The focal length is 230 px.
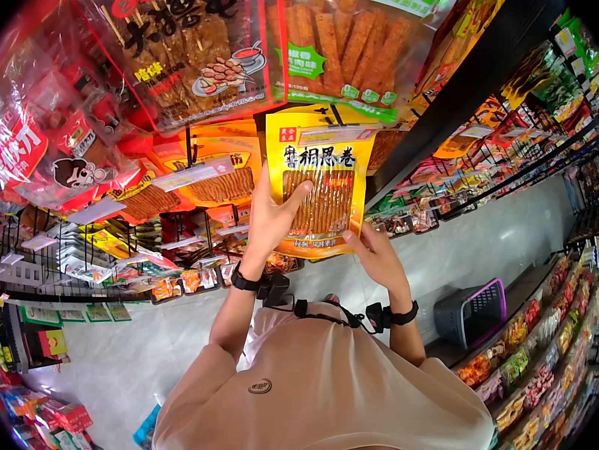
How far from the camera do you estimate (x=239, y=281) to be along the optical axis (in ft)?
1.214

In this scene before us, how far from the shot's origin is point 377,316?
39.3cm

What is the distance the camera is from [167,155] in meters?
0.297

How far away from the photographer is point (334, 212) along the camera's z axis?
0.393 meters

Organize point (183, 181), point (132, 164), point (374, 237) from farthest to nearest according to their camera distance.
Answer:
1. point (374, 237)
2. point (183, 181)
3. point (132, 164)

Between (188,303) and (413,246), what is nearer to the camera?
(188,303)

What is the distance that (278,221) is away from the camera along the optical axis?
34.6 centimetres

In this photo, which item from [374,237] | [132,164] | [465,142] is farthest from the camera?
[465,142]

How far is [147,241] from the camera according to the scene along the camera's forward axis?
59.7cm

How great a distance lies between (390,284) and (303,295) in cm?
147.7

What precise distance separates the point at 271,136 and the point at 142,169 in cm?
18.0

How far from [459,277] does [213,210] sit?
2.104 m

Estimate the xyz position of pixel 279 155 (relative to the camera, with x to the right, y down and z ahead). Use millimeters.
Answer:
(-30, -103, 331)

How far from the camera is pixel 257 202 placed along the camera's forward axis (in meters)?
0.343

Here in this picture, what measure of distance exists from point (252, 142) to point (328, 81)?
0.473 ft

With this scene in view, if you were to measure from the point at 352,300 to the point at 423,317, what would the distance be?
64.1 centimetres

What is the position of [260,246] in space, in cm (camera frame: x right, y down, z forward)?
(-6.0, 3.2, 35.1)

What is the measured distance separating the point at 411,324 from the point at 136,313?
6.374 feet

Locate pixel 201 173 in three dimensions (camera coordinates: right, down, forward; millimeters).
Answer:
(-118, -62, 256)

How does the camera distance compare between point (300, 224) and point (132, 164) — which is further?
point (300, 224)

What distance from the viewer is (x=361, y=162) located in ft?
1.189

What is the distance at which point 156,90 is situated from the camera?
0.159 meters

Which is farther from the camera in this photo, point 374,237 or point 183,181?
point 374,237
